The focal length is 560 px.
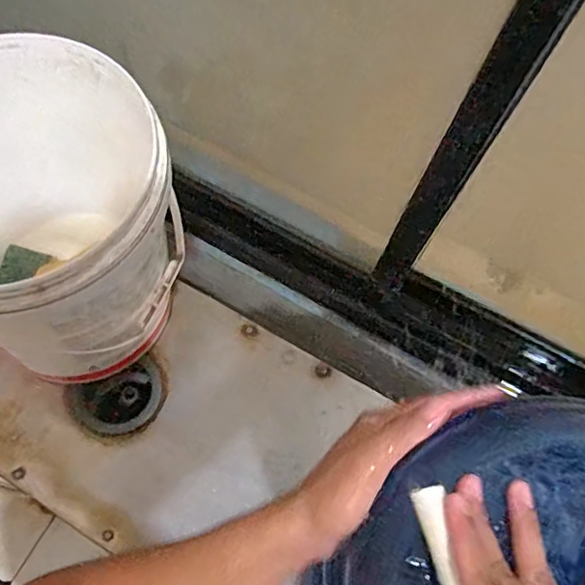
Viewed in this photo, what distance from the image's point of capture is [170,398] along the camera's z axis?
0.734 m

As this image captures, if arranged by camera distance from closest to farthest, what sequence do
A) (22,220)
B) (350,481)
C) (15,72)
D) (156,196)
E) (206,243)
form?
1. (350,481)
2. (156,196)
3. (15,72)
4. (22,220)
5. (206,243)

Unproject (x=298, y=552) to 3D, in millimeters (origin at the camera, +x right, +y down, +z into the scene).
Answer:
(4, 175, 361)

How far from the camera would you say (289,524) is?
35.9 cm

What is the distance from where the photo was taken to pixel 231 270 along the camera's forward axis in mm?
870

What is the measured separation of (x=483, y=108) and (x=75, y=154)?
1.655 ft

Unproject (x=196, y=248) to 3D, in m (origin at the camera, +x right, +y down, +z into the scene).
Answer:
(-0.150, -0.065, 0.855)

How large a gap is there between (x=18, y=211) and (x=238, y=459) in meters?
0.448

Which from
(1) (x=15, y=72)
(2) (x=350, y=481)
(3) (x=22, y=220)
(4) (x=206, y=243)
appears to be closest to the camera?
(2) (x=350, y=481)

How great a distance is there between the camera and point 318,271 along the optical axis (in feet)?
2.706

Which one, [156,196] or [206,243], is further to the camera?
[206,243]

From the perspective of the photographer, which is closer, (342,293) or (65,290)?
(65,290)

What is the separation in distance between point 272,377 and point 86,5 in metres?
0.506

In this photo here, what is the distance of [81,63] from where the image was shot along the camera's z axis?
0.607 m

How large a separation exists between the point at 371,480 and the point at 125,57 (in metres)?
0.546

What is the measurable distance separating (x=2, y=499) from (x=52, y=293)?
1.069 metres

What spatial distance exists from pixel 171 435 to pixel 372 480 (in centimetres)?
42.8

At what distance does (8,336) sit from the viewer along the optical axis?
520 mm

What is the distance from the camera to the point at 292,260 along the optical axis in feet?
2.718

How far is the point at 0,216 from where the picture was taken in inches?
28.02

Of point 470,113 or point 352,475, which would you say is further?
point 470,113

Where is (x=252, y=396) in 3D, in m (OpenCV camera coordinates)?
(-0.056, 0.143, 0.746)

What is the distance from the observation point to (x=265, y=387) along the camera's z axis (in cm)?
75.2
